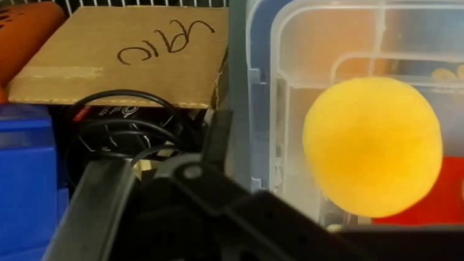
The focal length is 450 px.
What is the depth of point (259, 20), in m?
0.228
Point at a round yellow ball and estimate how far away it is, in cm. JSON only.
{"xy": [371, 147], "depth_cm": 20.1}
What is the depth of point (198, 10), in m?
0.600
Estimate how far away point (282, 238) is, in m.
0.084
